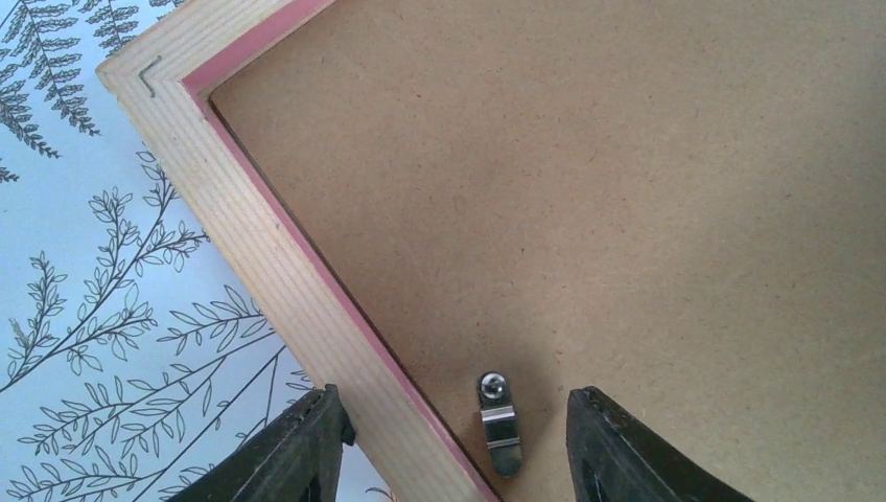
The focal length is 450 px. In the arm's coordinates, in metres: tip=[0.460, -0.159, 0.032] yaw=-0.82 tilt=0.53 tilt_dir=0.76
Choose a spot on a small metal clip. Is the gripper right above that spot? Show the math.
Small metal clip: pixel (493, 389)
Spot straight below the gripper: (454, 393)
Offset right in the picture ≈ 0.010 m
Offset up in the picture ≈ 0.002 m
Picture right, in the arm's axes = (cos(yaw), sin(yaw)) = (cos(-0.82), sin(-0.82)) = (0.682, -0.731)
Picture up, in the arm's axes = (-sin(yaw), cos(yaw)) = (0.731, 0.682)
Move = offset right × picture right + offset up × picture up = 0.010 × (0.682, -0.731) + 0.002 × (0.731, 0.682) = (0.008, -0.006) m
Goal = tip + move = (0.460, -0.159) + (0.008, -0.006) = (0.468, -0.165) m
Length of the move = √(0.008² + (-0.006)²) = 0.010 m
Lined up (within 0.02 m)? 0.010 < 0.02, so yes
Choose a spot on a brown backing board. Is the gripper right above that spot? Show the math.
Brown backing board: pixel (577, 177)
Spot straight below the gripper: (454, 393)
Offset right in the picture ≈ 0.033 m
Offset up in the picture ≈ 0.054 m
Picture right, in the arm's axes = (cos(yaw), sin(yaw)) = (cos(-0.82), sin(-0.82)) = (0.682, -0.731)
Picture up, in the arm's axes = (-sin(yaw), cos(yaw)) = (0.731, 0.682)
Move = offset right × picture right + offset up × picture up = 0.033 × (0.682, -0.731) + 0.054 × (0.731, 0.682) = (0.062, 0.013) m
Goal = tip + move = (0.460, -0.159) + (0.062, 0.013) = (0.522, -0.146) m
Length of the move = √(0.062² + 0.013²) = 0.063 m
Lined up (within 0.02 m)? 0.063 ≥ 0.02, so no
